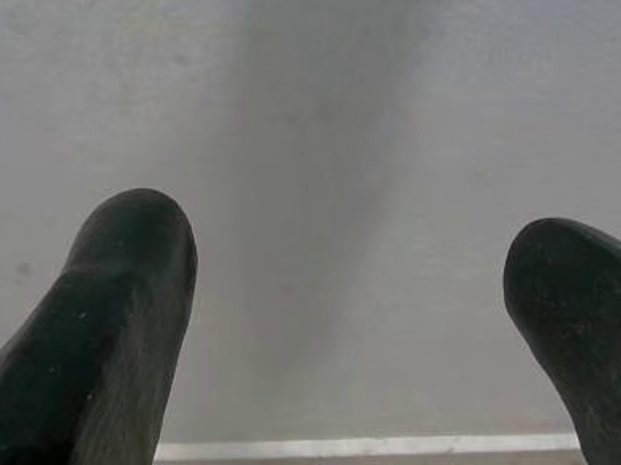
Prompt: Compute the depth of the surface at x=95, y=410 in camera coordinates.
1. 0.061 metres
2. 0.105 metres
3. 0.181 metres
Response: 1

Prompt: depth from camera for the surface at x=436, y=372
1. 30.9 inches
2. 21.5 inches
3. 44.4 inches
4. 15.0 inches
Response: 2

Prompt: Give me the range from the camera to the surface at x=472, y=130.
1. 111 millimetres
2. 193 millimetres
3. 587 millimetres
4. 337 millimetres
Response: 4

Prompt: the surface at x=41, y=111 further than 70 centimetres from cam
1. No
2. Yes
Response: 1

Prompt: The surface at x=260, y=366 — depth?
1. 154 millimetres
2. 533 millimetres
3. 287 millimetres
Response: 2

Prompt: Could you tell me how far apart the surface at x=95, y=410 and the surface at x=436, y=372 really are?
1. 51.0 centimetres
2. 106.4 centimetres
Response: 1

